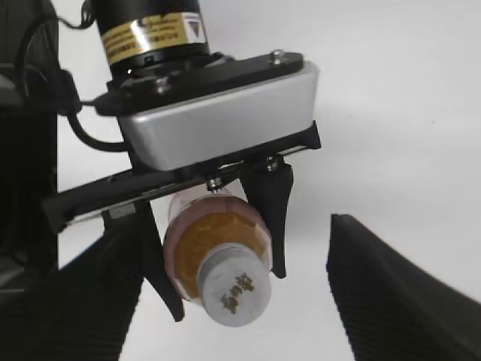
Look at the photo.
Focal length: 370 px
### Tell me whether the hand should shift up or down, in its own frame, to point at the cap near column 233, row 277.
down

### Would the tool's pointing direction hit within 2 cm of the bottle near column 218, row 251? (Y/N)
N

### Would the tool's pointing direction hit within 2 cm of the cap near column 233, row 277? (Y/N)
N

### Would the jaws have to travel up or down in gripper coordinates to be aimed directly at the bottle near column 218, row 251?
down

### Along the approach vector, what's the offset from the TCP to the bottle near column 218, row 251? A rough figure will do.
~3 cm

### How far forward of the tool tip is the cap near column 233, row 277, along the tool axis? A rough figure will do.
~2 cm

